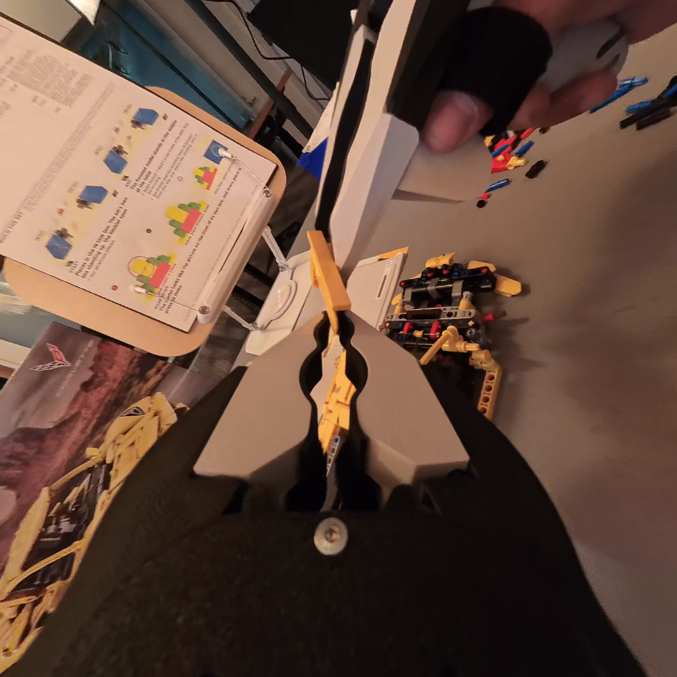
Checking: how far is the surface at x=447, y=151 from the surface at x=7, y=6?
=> 186.5 inches
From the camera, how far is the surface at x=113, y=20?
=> 119.6 inches
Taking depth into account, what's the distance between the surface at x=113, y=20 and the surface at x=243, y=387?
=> 200.9 inches
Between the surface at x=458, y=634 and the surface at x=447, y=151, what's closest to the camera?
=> the surface at x=458, y=634
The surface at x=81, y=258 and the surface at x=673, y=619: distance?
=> 21.8 inches
